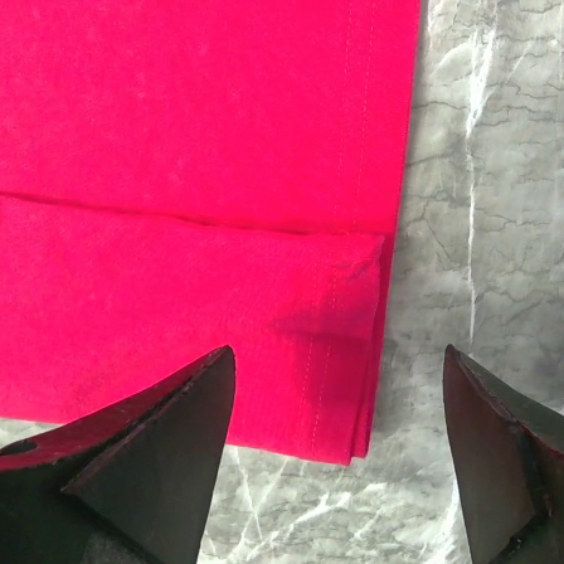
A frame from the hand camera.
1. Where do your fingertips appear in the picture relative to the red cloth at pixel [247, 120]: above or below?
below
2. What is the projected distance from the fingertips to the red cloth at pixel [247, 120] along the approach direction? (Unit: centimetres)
6.8
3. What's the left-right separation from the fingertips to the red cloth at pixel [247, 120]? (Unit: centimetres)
left: 3.0
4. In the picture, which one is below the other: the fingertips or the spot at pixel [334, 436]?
the spot at pixel [334, 436]
